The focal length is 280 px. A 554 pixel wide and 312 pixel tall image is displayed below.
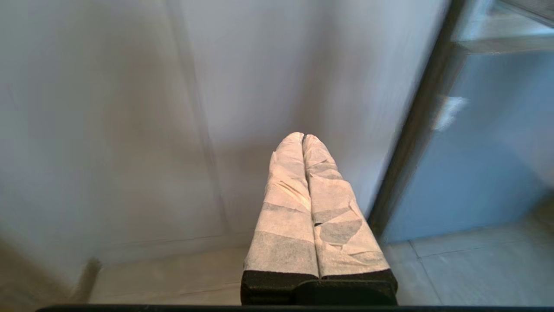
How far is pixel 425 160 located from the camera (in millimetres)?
754

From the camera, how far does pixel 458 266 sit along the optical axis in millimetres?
1045

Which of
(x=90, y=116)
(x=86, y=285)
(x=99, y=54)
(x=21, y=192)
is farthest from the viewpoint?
(x=86, y=285)

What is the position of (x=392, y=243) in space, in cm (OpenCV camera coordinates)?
(45.0, 33.8, 110.3)

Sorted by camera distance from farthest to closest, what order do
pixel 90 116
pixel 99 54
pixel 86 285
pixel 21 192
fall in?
pixel 86 285
pixel 21 192
pixel 90 116
pixel 99 54

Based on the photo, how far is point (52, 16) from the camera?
0.44 m

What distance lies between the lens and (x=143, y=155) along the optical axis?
2.159 feet

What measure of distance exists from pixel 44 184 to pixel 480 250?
4.647 feet

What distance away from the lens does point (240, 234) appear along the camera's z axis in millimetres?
985

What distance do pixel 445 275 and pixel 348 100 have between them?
79.6cm

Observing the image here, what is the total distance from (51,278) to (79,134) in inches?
17.83

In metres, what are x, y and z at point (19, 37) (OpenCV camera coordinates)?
(-0.402, -0.186, 0.451)

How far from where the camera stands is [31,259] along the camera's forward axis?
2.296 ft

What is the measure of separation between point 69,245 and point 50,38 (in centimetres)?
61.8

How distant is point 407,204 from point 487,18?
0.54 metres

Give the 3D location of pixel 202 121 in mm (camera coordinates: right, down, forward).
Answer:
(-162, -77, 627)

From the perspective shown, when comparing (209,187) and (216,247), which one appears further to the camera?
(216,247)

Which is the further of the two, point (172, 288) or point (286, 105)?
point (172, 288)

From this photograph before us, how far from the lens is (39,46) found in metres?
0.46

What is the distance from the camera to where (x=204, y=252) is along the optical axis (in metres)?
1.02

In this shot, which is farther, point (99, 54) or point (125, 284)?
point (125, 284)

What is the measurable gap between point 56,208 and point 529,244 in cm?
160.3

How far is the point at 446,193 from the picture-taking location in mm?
899
